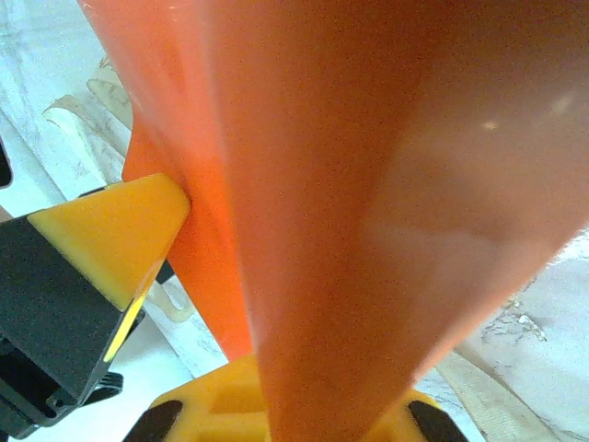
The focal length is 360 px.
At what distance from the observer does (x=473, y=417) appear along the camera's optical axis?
17.1 centimetres

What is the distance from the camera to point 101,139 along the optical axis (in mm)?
317

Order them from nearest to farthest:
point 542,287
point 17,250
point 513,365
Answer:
1. point 17,250
2. point 542,287
3. point 513,365

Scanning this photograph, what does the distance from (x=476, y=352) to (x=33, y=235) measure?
0.161 meters

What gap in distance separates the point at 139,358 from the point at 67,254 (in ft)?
2.079

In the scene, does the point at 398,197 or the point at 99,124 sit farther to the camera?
the point at 99,124

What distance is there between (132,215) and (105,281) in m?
0.020

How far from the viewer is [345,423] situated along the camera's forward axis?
0.197 ft

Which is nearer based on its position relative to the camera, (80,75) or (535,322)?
(535,322)

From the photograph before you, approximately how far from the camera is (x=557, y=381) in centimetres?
12.9

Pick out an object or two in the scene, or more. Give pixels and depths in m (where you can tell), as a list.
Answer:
- strip [488, 387]: 0.155 m
- ribbon [101, 101]: 0.274 m
- paper [368, 185]

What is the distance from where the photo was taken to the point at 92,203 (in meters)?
0.098

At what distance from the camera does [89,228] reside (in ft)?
0.311

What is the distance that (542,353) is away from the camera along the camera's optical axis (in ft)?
0.418

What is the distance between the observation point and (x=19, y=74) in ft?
1.261

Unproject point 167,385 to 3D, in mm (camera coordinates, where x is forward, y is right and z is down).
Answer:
(658, -231, 295)

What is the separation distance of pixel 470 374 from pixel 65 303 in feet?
0.518

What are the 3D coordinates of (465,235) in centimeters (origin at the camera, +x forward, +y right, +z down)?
(9.8, 4.6, 0.3)
